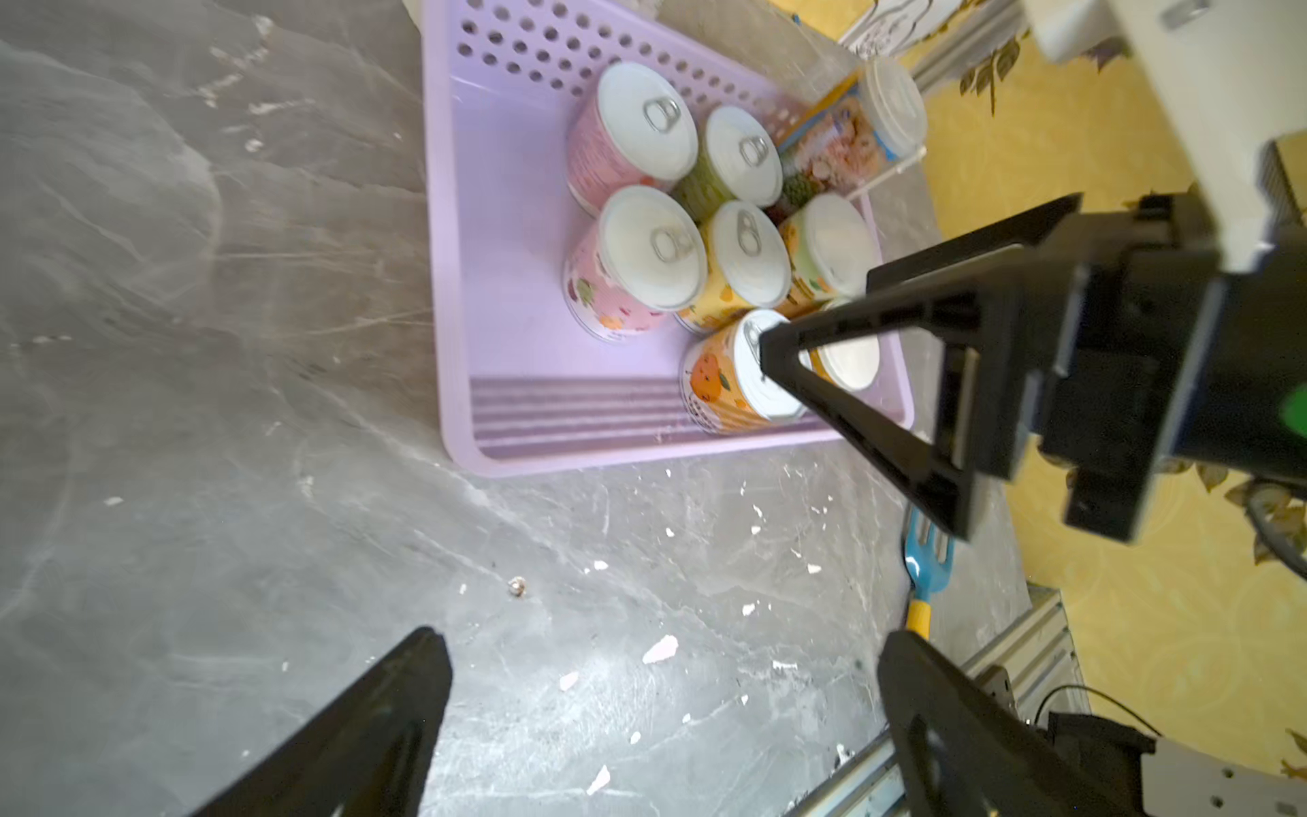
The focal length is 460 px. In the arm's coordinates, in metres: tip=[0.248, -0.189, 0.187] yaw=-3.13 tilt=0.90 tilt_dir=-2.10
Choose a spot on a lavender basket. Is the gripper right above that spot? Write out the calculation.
Lavender basket: pixel (551, 401)
Where the gripper would land: (471, 578)
Gap right in the image ~ 0.038 m
Gap up in the image ~ 0.097 m
Image right, in the arm's axes = (cos(yaw), sin(yaw)) = (cos(-3.13), sin(-3.13)) = (-1.000, -0.012)
Image up, in the arm's axes = (-sin(yaw), cos(yaw)) = (0.012, -1.000)
Move = gap right * image right + gap up * image up = 0.038 * (-1.000, -0.012) + 0.097 * (0.012, -1.000) = (-0.037, -0.097) m
Target = tip + move = (0.248, -0.189) + (-0.037, -0.097) = (0.211, -0.286) m
Length of the move = sqrt((-0.037)**2 + (-0.097)**2) = 0.104 m
Lined up (within 0.02 m)? 0.104 >= 0.02, so no
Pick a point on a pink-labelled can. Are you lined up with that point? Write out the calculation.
Pink-labelled can: pixel (633, 140)
Where the gripper would land: (471, 578)
Gap right in the image ~ 0.062 m
Gap up in the image ~ 0.247 m
Image right, in the arm's axes = (cos(yaw), sin(yaw)) = (cos(-3.13), sin(-3.13)) = (-1.000, -0.012)
Image up, in the arm's axes = (-sin(yaw), cos(yaw)) = (0.012, -1.000)
Move = gap right * image right + gap up * image up = 0.062 * (-1.000, -0.012) + 0.247 * (0.012, -1.000) = (-0.059, -0.248) m
Target = tip + move = (0.248, -0.189) + (-0.059, -0.248) = (0.189, -0.437) m
Length of the move = sqrt((-0.059)**2 + (-0.248)**2) = 0.255 m
Lined up (within 0.02 m)? 0.255 >= 0.02, so no
